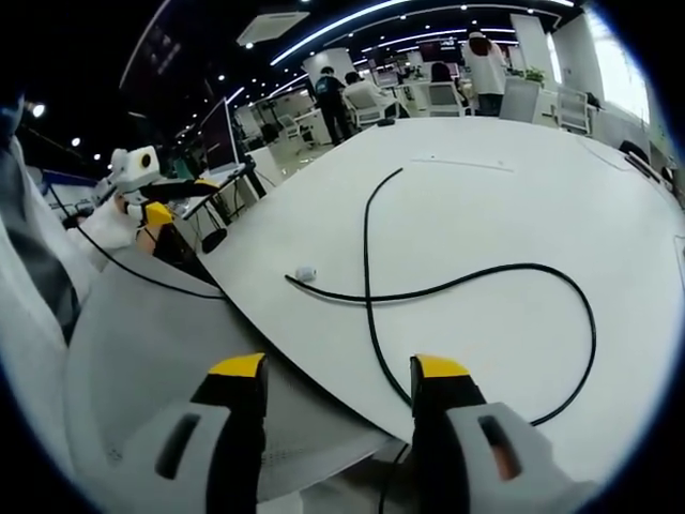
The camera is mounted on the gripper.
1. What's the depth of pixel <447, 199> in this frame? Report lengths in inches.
Approx. 15.6 inches
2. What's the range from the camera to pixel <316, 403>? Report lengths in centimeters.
Approx. 21.6 centimeters
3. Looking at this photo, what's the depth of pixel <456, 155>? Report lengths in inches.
Approx. 20.6 inches
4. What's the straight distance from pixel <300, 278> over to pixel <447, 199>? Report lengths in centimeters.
Approx. 31.4 centimeters
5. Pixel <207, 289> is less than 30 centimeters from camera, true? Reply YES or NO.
NO
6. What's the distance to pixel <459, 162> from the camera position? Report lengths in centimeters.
Approx. 49.3 centimeters
